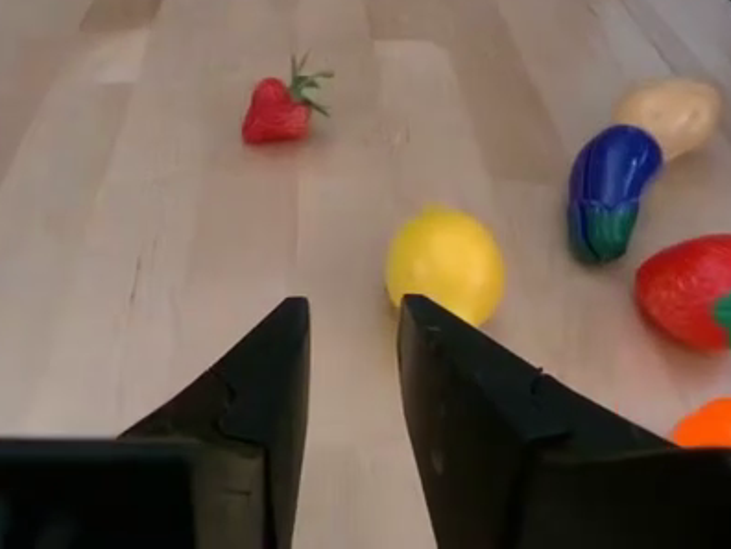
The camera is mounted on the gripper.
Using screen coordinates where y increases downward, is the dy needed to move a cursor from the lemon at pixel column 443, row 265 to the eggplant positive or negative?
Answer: Negative
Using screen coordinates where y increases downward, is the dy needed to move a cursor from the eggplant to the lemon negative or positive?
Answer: Positive
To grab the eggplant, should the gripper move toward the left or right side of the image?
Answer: Right
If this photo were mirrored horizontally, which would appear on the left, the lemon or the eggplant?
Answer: The eggplant
